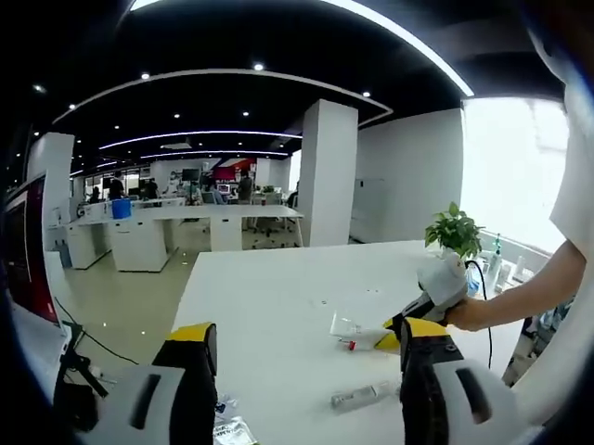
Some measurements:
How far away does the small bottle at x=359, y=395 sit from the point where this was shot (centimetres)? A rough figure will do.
It's about 26 cm away.
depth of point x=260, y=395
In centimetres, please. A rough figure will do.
Its depth is about 28 cm.
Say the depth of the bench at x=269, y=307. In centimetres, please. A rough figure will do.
The camera is 59 cm from the bench at x=269, y=307.
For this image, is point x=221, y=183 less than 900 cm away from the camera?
Yes
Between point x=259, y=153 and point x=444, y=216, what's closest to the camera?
Point x=444, y=216, I think.
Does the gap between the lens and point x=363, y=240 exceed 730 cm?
No
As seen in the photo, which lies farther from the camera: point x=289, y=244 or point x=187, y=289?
I'd go with point x=289, y=244.
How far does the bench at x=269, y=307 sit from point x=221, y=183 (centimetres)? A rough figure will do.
Looks like 454 cm.
